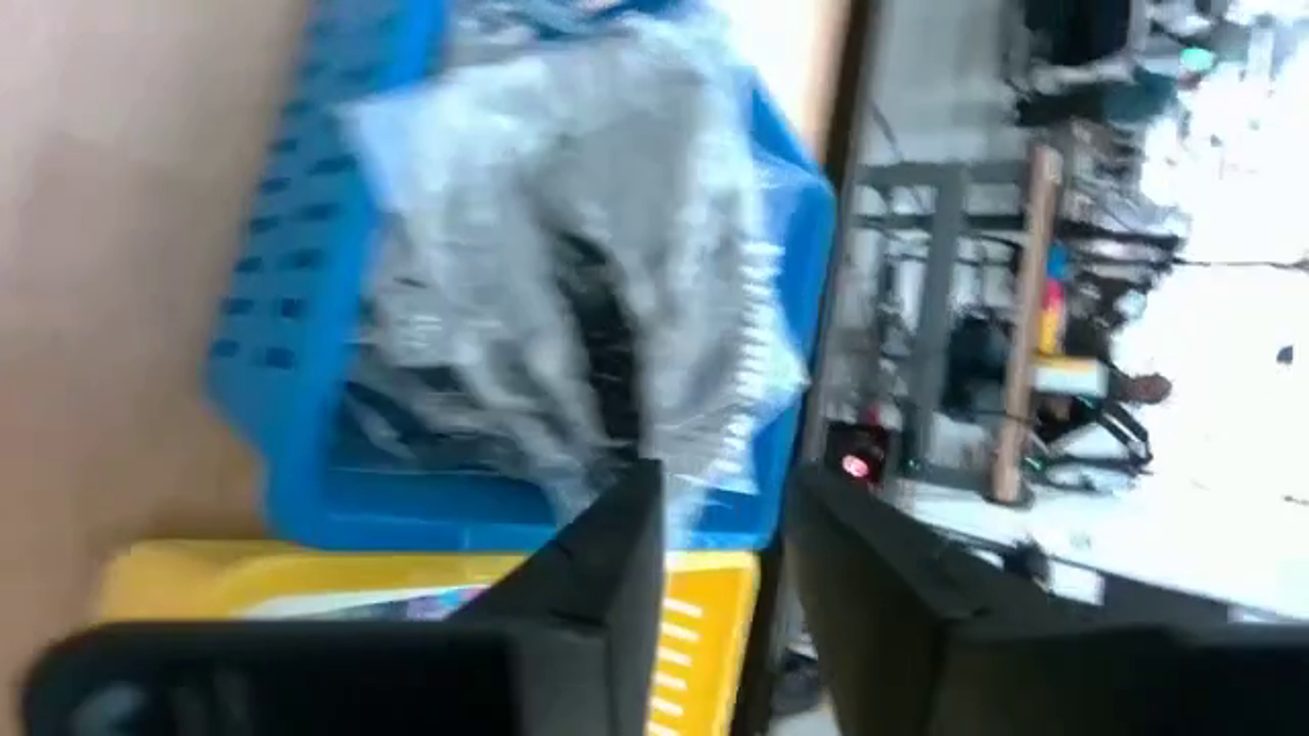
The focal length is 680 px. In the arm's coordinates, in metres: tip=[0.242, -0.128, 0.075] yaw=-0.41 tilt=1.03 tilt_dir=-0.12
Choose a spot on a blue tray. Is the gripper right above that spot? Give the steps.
Blue tray: pixel (289, 313)
Spot straight below the gripper: (584, 463)
Error right in the image ≈ -0.044 m
Error up in the image ≈ 0.029 m
Image right, in the arm's axes = (cos(yaw), sin(yaw)) = (cos(-0.41), sin(-0.41)) = (0.917, -0.399)
Image up, in the arm's axes = (-sin(yaw), cos(yaw)) = (0.399, 0.917)
Move = error right * image right + error up * image up = -0.044 * (0.917, -0.399) + 0.029 * (0.399, 0.917) = (-0.029, 0.044) m
New position = tip + move = (0.242, -0.128) + (-0.029, 0.044) = (0.213, -0.084) m
Length of the move = sqrt((-0.029)^2 + 0.044^2) = 0.053 m
Lined up (within 0.02 m)? 0.053 >= 0.02, so no
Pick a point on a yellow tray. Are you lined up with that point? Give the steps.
Yellow tray: pixel (185, 579)
Spot straight below the gripper: (584, 463)
Error right in the image ≈ -0.057 m
Error up in the image ≈ -0.007 m
Image right, in the arm's axes = (cos(yaw), sin(yaw)) = (cos(-0.41), sin(-0.41)) = (0.917, -0.399)
Image up, in the arm's axes = (-sin(yaw), cos(yaw)) = (0.399, 0.917)
Move = error right * image right + error up * image up = -0.057 * (0.917, -0.399) + (-0.007) * (0.399, 0.917) = (-0.055, 0.016) m
New position = tip + move = (0.242, -0.128) + (-0.055, 0.016) = (0.187, -0.112) m
Length of the move = sqrt((-0.055)^2 + 0.016^2) = 0.057 m
Lined up (within 0.02 m)? 0.057 >= 0.02, so no
